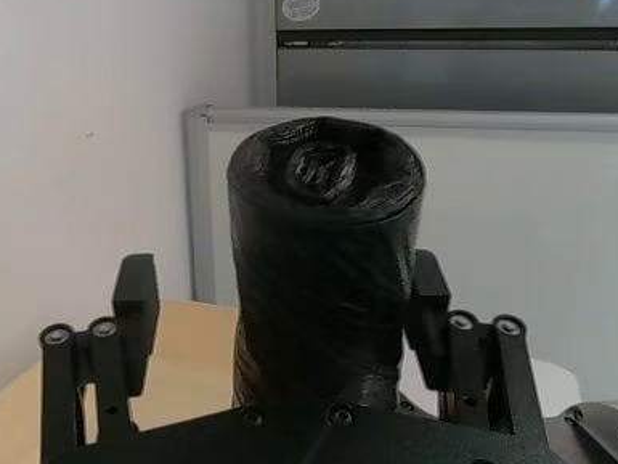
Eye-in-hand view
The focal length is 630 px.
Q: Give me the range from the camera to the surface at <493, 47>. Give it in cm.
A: 105.6
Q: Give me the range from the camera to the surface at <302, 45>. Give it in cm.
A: 110.3
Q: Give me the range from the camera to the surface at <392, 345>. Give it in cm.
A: 16.6
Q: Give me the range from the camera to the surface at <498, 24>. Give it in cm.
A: 104.5
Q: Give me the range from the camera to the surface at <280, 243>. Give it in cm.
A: 15.1
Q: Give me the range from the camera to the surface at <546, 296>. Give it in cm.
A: 81.2
